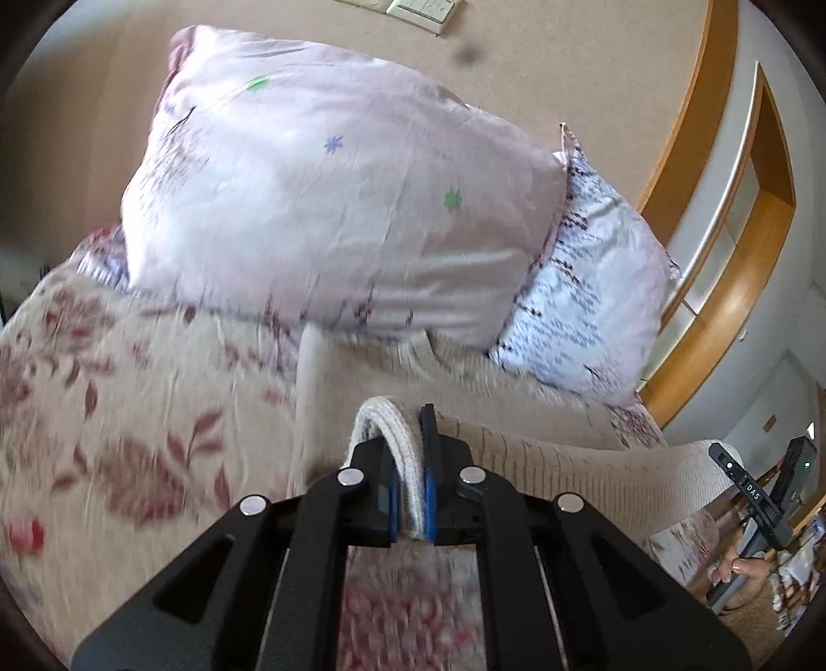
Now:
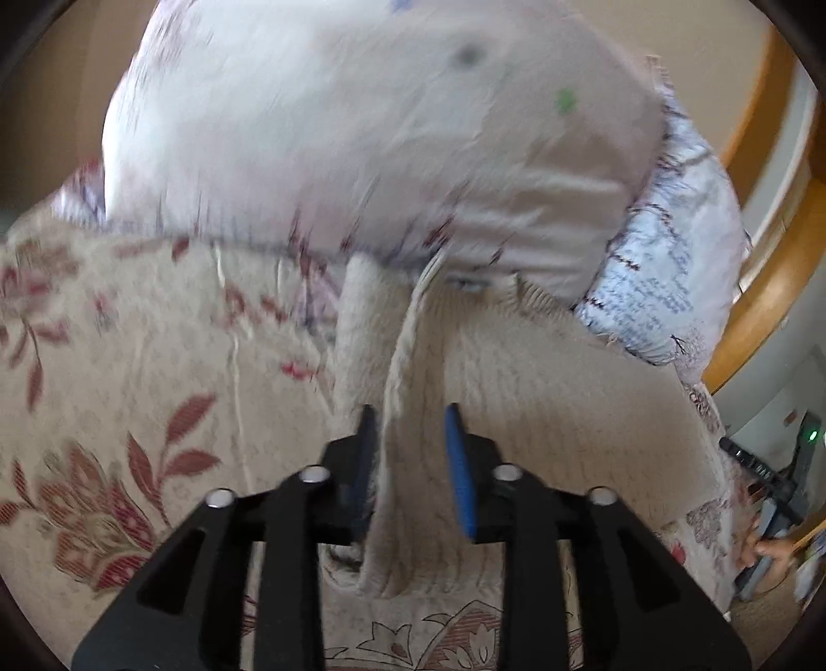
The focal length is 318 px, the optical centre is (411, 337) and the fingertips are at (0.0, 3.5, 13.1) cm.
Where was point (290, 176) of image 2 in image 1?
[265, 272]
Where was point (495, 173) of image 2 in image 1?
[399, 264]
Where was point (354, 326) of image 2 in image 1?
[308, 371]
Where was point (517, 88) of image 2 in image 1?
[411, 201]
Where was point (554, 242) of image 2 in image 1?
[455, 305]
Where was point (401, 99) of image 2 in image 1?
[332, 220]
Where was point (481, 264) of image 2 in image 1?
[398, 326]
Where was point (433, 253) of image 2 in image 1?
[362, 320]
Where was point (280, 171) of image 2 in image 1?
[258, 268]
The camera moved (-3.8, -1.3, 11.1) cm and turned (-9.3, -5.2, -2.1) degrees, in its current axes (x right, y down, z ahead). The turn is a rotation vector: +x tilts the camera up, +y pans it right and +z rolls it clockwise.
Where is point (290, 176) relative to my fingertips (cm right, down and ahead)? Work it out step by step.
Match in image 1: (265, 272)
Lens distortion: too large to triangulate
Depth ≈ 17.0 cm
Right of the camera ≈ -7.5 cm
Down from the camera ≈ -10.0 cm
From the fingertips = (right, down, depth) - fingertips = (-7.5, -10.0, 17.0) - (0.0, 3.5, 13.1) = (-7.5, -13.5, 3.9) cm
If I closed now, would that point be between the fingertips? no
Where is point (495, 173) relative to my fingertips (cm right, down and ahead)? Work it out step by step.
Match in image 1: (399, 264)
Lens distortion: too large to triangulate
Depth ≈ 19.2 cm
Right of the camera ≈ 5.8 cm
Down from the camera ≈ -11.3 cm
From the fingertips = (right, down, depth) - fingertips = (5.8, -11.3, 19.2) - (0.0, 3.5, 13.1) = (5.8, -14.8, 6.1) cm
If I closed now, would that point be between the fingertips? no
